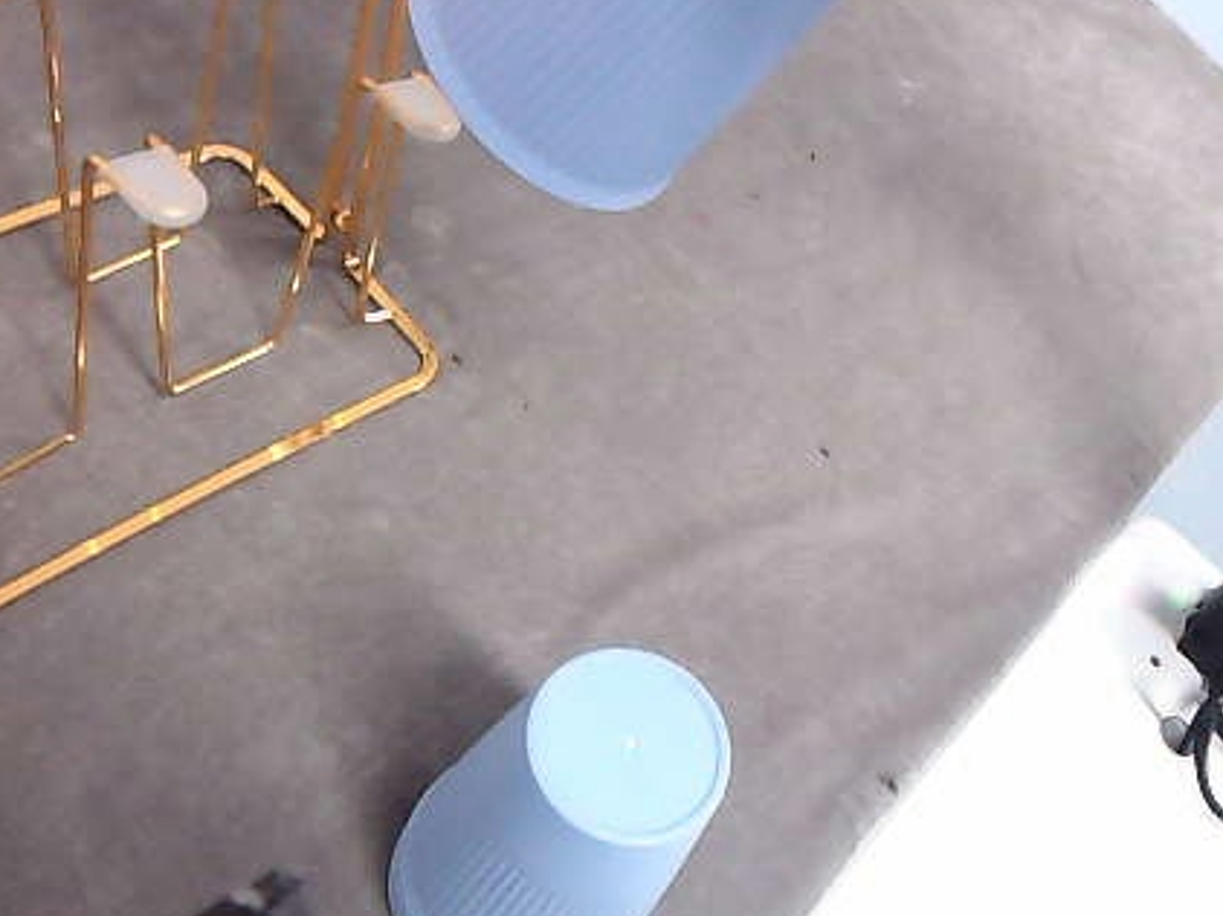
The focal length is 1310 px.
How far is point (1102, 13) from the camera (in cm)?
89.4
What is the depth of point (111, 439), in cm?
46.4
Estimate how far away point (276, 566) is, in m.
0.468
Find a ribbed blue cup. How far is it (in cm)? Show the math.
Position in the image: (534, 862)
Edges: (478, 743), (648, 913)
Apparent size = √((648 − 478)² + (913 − 743)²) = 240 px
Physical size ≈ 7.0 cm
Depth = focal length × physical size ÷ apparent size = 1310 × 7.0 ÷ 240 = 38.2 cm
